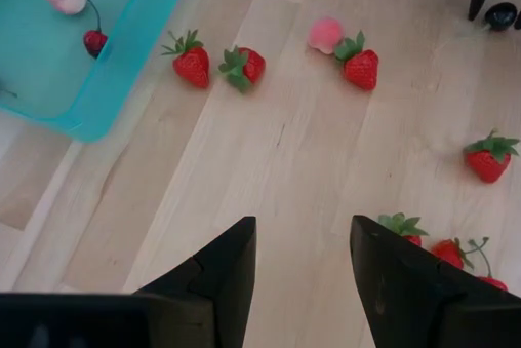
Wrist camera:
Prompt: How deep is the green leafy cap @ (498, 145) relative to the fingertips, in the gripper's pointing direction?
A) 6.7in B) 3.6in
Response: A) 6.7in

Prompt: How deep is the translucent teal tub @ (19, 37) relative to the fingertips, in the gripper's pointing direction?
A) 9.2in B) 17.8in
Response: A) 9.2in

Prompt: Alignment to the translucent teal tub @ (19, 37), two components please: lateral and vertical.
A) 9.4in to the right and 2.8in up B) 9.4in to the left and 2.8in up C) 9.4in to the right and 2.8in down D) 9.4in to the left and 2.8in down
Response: B) 9.4in to the left and 2.8in up

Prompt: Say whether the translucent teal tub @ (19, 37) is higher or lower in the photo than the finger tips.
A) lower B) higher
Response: B) higher

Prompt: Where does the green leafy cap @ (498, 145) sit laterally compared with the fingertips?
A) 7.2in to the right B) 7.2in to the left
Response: A) 7.2in to the right

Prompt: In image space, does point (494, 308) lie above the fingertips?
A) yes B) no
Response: B) no

